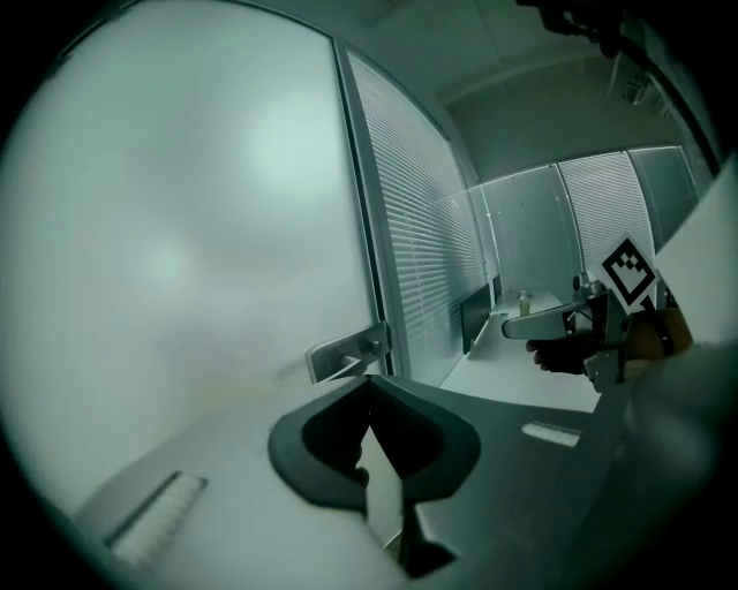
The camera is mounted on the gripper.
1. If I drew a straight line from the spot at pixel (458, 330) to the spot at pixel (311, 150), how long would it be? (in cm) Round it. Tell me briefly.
I get 80 centimetres.
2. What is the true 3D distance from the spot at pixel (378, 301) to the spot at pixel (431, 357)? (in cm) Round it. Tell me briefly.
roughly 30 centimetres
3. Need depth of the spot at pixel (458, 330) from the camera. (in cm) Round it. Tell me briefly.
Estimated at 71 centimetres.
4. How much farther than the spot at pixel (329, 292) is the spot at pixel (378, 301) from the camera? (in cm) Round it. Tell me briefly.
About 8 centimetres.
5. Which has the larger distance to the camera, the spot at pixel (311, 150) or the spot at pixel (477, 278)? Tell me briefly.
The spot at pixel (477, 278) is further.
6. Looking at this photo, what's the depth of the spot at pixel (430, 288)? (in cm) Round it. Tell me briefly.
Close to 54 centimetres.
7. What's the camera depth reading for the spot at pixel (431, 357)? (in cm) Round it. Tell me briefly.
Looks like 51 centimetres.
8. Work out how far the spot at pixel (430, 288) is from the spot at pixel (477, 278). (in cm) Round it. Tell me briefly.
Estimated: 75 centimetres.
